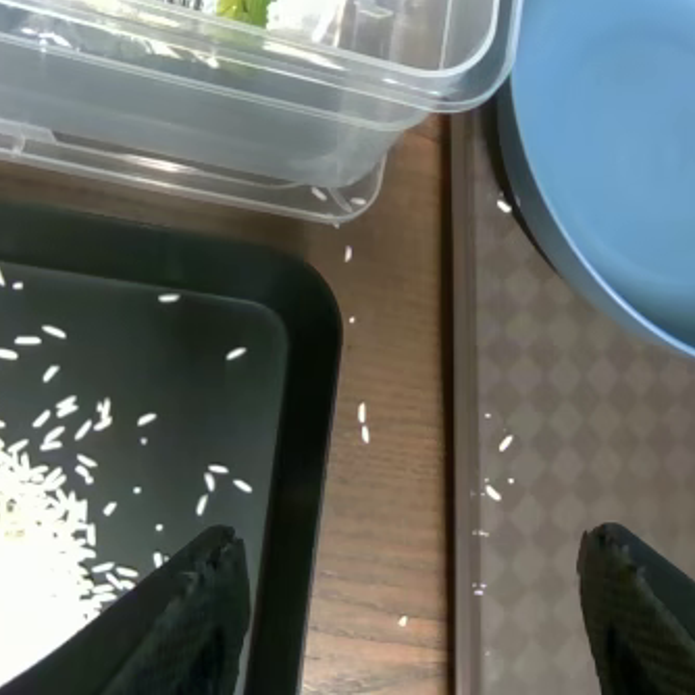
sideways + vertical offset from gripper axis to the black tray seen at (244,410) Left: 5.5 cm and down: 5.7 cm
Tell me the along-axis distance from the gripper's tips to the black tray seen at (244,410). 12.3 cm
